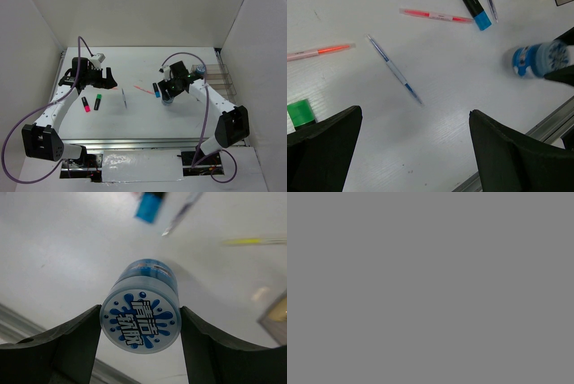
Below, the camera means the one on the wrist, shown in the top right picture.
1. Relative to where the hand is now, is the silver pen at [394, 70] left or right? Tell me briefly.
Left, as far as I can tell.
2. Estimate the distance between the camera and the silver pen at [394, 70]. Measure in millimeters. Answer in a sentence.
I'd say 336 millimeters.
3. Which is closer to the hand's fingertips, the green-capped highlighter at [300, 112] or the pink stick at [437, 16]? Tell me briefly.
The green-capped highlighter.
